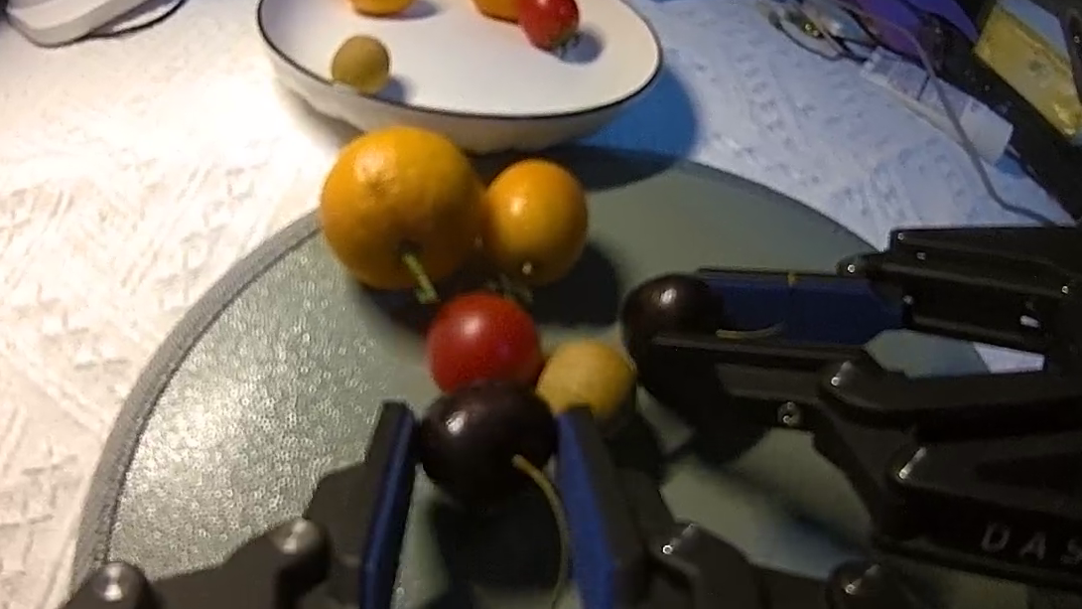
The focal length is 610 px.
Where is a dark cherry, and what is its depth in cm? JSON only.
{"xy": [477, 427], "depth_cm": 11.4}
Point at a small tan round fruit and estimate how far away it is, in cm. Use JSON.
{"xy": [588, 374], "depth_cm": 13.8}
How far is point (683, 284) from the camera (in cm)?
14.4
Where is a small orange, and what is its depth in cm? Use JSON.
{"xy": [533, 221], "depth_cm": 16.0}
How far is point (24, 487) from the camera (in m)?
0.113
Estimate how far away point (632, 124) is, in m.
0.255
